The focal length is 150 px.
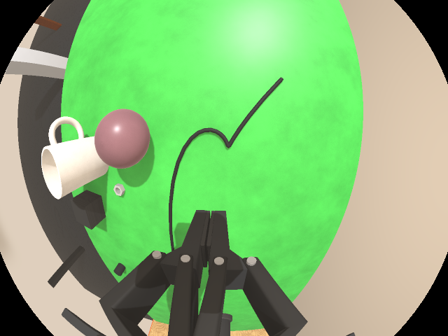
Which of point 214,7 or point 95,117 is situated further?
point 95,117

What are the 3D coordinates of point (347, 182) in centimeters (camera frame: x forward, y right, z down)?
(18.3, 20.2, 2.3)

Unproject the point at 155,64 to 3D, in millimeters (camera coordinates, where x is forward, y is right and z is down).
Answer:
(143, -88, -131)

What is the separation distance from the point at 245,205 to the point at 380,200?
32.3cm

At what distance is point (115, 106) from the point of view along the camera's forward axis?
0.515ft

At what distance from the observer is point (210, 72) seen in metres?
0.148

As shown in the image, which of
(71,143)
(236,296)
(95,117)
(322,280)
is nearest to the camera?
(71,143)

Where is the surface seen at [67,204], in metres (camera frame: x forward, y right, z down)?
(1.110, -2.046, 0.478)

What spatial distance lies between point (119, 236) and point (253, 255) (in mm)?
256

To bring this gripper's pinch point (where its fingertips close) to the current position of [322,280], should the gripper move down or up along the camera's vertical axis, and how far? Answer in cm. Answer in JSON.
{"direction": "down", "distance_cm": 35.3}

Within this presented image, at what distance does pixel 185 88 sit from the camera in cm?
15.4

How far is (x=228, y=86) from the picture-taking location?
15.3 centimetres

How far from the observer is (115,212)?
203 mm

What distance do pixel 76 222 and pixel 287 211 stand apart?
7.810 feet

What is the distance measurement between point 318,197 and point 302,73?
17.7 cm

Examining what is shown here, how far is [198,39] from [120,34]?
0.138 m

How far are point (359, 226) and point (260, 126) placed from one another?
375mm

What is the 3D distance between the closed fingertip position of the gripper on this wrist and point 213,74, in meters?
0.155

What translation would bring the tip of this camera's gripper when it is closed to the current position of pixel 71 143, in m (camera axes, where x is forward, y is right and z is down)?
(0.004, -0.179, -0.072)

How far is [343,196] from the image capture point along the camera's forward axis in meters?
0.190

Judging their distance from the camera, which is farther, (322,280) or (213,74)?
(322,280)

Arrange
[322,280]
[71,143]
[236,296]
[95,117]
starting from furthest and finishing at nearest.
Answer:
[322,280] → [236,296] → [95,117] → [71,143]

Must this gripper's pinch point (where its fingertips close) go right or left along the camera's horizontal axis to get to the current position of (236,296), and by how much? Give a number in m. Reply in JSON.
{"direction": "right", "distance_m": 0.040}

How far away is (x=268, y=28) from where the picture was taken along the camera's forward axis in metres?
0.127

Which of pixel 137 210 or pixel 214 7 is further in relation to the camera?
pixel 137 210

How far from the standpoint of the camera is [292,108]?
158 millimetres

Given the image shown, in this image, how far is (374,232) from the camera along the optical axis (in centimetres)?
19.4
